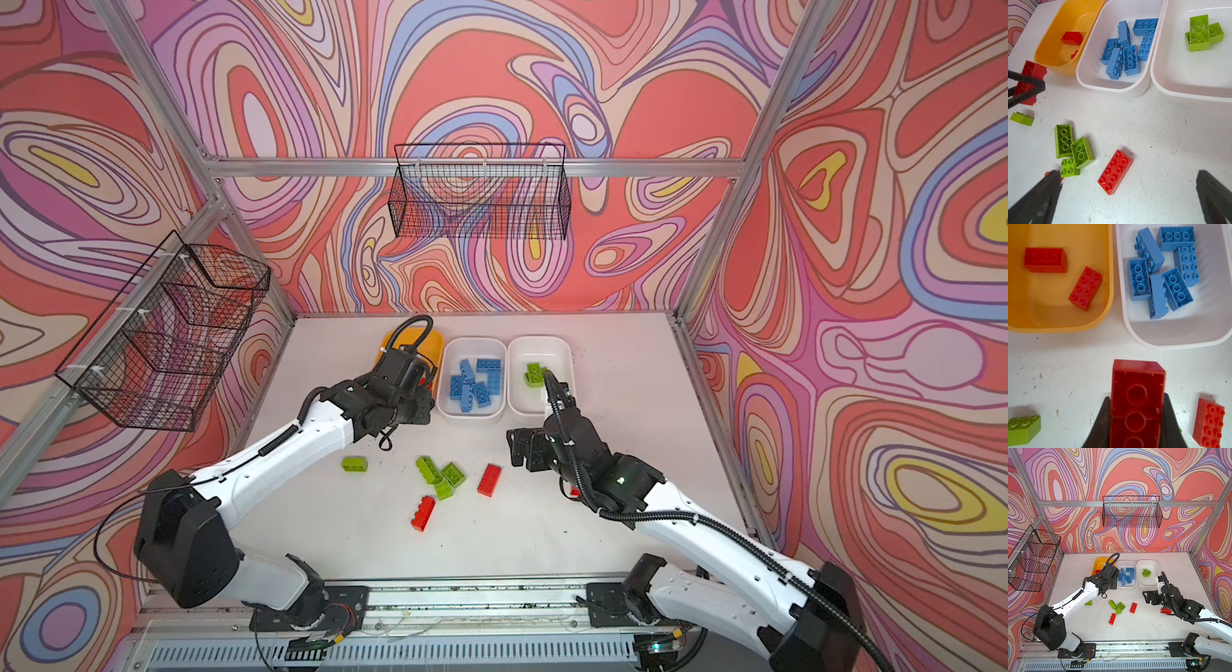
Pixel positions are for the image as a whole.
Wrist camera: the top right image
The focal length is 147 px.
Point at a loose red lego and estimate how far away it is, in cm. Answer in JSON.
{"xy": [1115, 172], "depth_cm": 25.8}
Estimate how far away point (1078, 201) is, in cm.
28.0
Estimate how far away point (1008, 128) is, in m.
0.429
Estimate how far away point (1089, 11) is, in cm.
48.6
